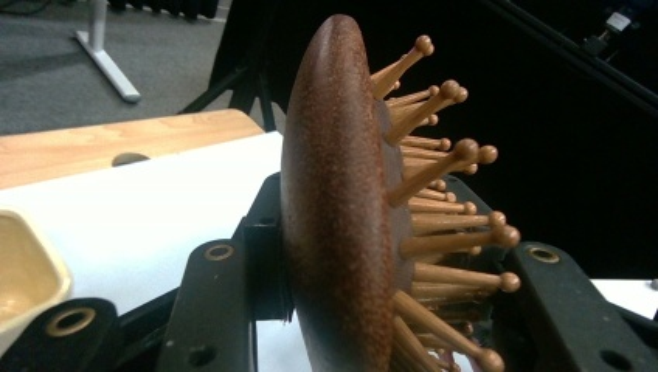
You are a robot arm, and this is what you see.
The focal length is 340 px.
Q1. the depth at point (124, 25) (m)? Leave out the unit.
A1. 1.810

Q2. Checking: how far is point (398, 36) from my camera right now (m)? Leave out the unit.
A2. 1.103

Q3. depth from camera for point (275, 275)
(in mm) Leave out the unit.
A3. 81

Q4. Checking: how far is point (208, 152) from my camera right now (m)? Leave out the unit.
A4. 0.487

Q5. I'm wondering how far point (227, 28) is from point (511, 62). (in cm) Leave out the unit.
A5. 104.6

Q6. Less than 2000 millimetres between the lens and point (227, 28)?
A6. yes

